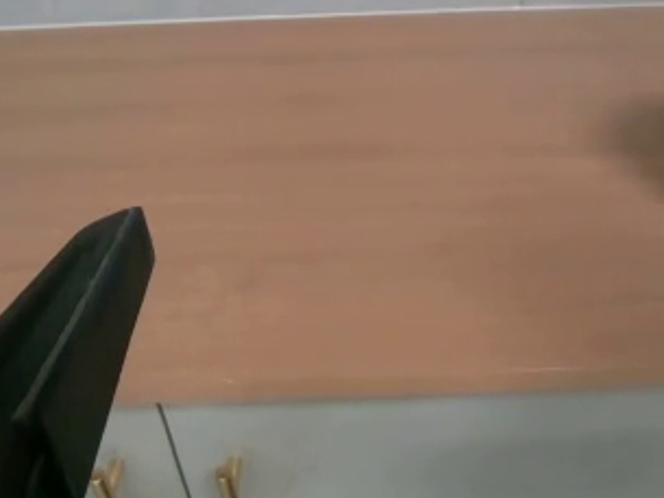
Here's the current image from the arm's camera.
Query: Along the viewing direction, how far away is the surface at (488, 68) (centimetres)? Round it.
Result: 73
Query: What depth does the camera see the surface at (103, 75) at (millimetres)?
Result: 757
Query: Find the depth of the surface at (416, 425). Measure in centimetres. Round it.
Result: 42
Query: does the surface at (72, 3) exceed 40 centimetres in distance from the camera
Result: Yes
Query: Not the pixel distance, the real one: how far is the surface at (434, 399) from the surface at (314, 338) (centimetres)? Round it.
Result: 8
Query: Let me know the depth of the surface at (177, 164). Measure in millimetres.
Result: 598
